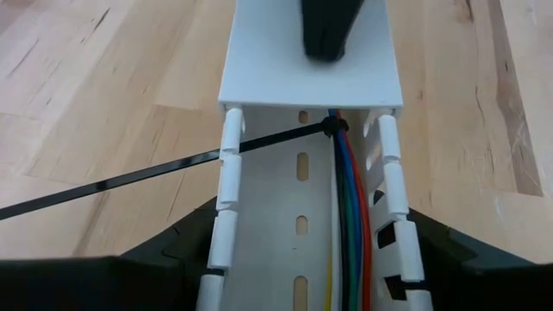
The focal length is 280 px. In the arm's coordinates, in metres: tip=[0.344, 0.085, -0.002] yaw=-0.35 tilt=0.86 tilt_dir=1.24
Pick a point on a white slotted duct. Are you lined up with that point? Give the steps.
White slotted duct: pixel (301, 215)
Where the gripper would land if it went straight down: (303, 216)
Gap right in the picture ≈ 0.000 m
Gap up in the picture ≈ 0.001 m
Picture right, in the arm's axes = (cos(yaw), sin(yaw)) = (cos(-0.35), sin(-0.35)) = (0.939, -0.343)
Picture up, in the arm's axes = (-sin(yaw), cos(yaw)) = (0.343, 0.939)
Move = gap right · picture right + gap up · picture up = 0.000 · (0.939, -0.343) + 0.001 · (0.343, 0.939) = (0.000, 0.001) m
New position = tip + move = (0.344, 0.085) + (0.000, 0.001) = (0.344, 0.086) m
Length of the move = √(0.000² + 0.001²) = 0.001 m
Lined up (within 0.02 m)? 0.001 < 0.02, so yes
